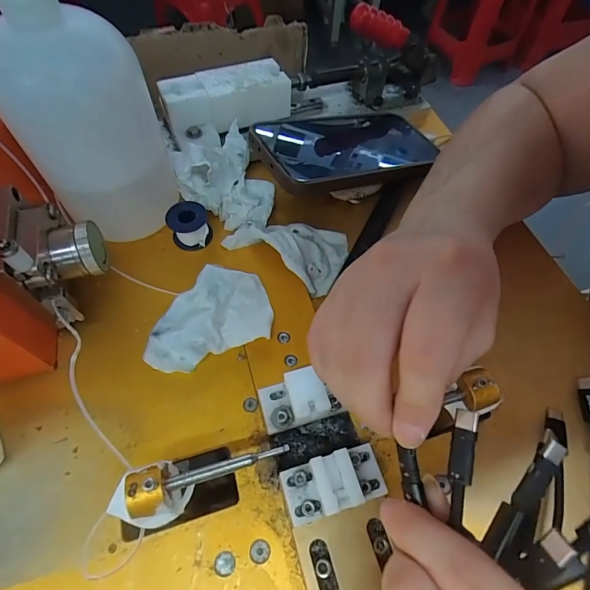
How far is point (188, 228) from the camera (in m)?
0.268
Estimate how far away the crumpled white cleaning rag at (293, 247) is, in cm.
27.7
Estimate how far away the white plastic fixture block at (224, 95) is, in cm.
31.2
